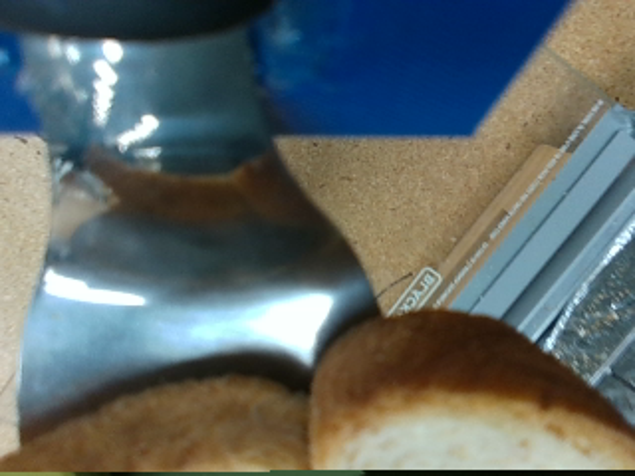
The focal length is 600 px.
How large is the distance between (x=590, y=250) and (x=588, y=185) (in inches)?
1.21

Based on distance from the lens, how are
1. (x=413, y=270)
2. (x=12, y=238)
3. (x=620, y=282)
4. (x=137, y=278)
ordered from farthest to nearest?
(x=413, y=270) > (x=12, y=238) > (x=620, y=282) > (x=137, y=278)

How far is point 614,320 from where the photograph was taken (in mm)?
281

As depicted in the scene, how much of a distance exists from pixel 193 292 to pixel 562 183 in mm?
249

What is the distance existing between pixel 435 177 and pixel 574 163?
81 mm

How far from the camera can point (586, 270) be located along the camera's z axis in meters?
0.281

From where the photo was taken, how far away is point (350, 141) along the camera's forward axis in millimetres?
332

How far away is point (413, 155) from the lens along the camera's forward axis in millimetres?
341

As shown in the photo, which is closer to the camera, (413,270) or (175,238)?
(175,238)

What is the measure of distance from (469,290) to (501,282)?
1.5 cm

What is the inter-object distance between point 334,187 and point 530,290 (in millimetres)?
117

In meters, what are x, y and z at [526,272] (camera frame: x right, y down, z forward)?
(0.096, 0.018, 0.291)

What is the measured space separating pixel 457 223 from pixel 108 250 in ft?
0.990

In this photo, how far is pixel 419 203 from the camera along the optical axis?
0.350 metres

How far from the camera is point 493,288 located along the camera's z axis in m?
0.297

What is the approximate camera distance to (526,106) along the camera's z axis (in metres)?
0.343

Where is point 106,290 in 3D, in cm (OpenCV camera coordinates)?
(-2.7, 0.7, 7.4)

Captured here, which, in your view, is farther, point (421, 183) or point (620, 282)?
point (421, 183)

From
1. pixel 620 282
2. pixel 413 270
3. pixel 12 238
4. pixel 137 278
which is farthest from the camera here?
pixel 413 270

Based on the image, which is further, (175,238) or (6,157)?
(6,157)

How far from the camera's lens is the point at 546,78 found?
0.340 metres

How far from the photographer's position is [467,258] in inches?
12.74

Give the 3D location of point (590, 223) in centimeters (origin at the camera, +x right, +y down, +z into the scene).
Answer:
(12.2, -0.6, 28.3)
